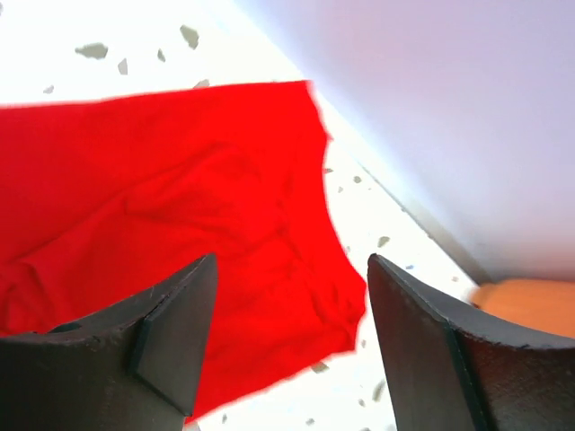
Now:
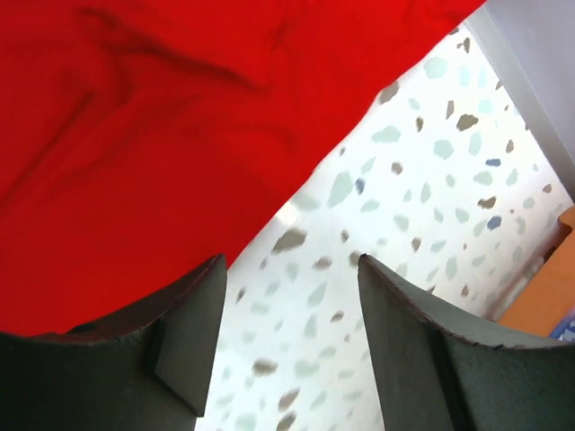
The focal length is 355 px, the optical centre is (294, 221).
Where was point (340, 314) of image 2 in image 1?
[312, 419]
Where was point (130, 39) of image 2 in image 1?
[126, 230]
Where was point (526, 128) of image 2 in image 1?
[429, 237]
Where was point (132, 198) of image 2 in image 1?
hidden
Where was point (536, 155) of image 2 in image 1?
[438, 255]
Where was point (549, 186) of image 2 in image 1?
[455, 277]
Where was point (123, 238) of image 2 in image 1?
hidden
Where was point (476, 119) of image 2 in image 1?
[388, 239]
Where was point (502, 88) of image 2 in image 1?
[401, 213]
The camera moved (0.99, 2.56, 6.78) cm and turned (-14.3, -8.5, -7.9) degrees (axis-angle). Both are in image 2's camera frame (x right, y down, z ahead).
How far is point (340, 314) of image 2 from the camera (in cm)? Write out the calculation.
Match in image 1: (312, 419)
Lens distortion: small
Without the rotation = (312, 419) rotated by (14.3, 8.5, 7.9) degrees = (342, 321)
Parallax in y = 321 - 314 = 7 px, too small to triangulate
Depth: about 27.5 cm
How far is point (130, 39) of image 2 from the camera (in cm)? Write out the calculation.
Match in image 1: (126, 230)
Lens distortion: small
Without the rotation = (126, 230) rotated by (14.3, 8.5, 7.9) degrees = (189, 123)
Parallax in y = 123 - 39 = 84 px
Pixels from centre = 123 - 221 = -98 px
Depth = (focal length * move down - pixels from centre * move ahead) / parallax = (355 * 2.56 - (-98) * 6.78) / 84 = (908.8 - (-664.44)) / 84 = 1573.24 / 84 = 18.7 cm
